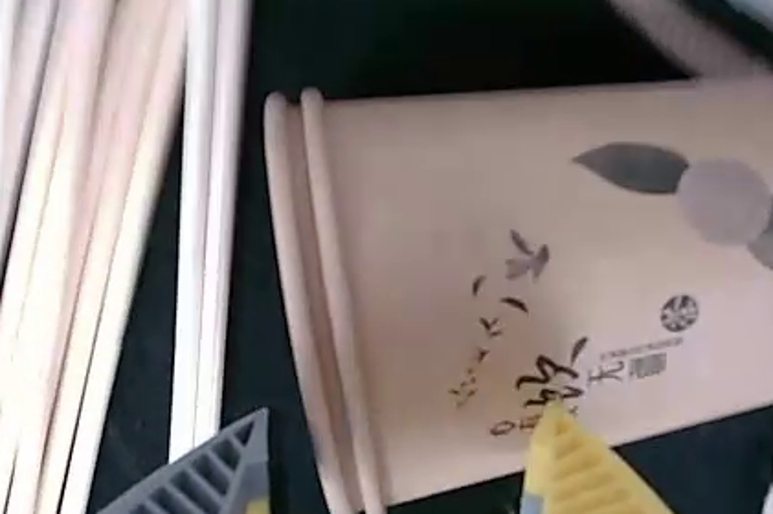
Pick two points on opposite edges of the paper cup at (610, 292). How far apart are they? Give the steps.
Physical span ~ 5.8 cm
Edge pixels: (582, 89), (632, 440)
Span in pixels = sqrt((632 - 582)**2 + (440 - 89)**2) = 355 px
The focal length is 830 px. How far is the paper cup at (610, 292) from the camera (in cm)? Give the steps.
Distance from the camera = focal length * physical span / span in pixels = 830 * 5.8 / 355 = 13.6 cm
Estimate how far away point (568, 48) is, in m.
0.164
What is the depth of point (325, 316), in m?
0.124
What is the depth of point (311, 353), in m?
0.124
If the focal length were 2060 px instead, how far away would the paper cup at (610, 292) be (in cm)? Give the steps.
Distance from the camera = focal length * physical span / span in pixels = 2060 * 5.8 / 355 = 33.7 cm
